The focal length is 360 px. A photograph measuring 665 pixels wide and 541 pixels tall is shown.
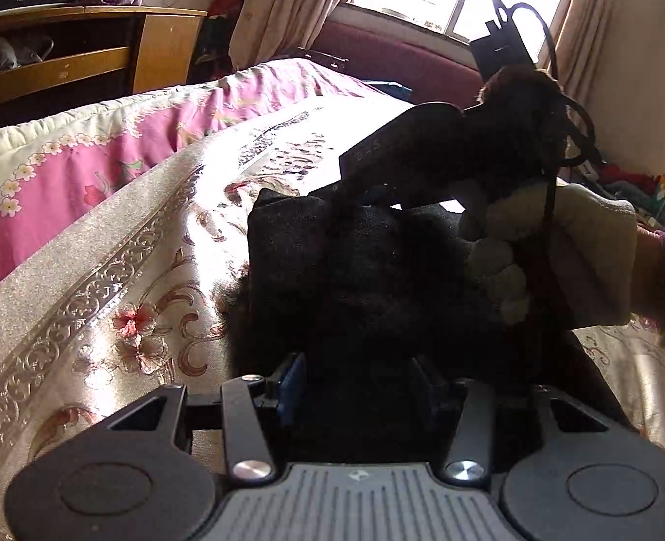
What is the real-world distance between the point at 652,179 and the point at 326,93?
77.72 inches

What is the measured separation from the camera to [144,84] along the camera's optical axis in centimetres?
95.1

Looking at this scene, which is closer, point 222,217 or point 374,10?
point 222,217

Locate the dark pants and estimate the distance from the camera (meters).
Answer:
[354, 280], 0.180 meters

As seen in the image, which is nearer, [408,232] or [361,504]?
[361,504]

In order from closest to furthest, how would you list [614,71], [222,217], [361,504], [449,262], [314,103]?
[361,504]
[449,262]
[222,217]
[314,103]
[614,71]

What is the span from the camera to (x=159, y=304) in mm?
198

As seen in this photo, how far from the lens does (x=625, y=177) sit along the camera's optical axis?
1.595m

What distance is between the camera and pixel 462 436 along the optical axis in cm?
6.9

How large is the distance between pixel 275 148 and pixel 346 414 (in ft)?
1.230

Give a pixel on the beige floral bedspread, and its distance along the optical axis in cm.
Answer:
[126, 290], 19.9 cm

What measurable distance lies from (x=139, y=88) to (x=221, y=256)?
105.1cm

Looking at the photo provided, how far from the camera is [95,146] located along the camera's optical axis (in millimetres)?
315

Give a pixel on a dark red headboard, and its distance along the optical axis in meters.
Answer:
[403, 61], 1.880 meters

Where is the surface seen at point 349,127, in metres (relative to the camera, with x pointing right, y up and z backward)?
(0.027, 0.257, -0.620)

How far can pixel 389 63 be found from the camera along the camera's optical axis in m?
1.886

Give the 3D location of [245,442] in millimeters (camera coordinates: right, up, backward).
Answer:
(-19, -36, -70)

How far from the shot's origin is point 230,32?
5.935 ft

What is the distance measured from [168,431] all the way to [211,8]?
2.483 meters

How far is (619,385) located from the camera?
0.264m
